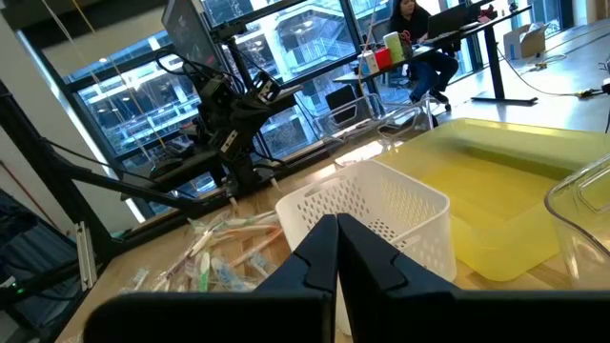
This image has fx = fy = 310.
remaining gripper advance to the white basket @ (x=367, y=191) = 30.7 centimetres
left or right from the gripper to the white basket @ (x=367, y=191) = right
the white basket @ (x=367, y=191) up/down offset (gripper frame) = 12.5 centimetres down
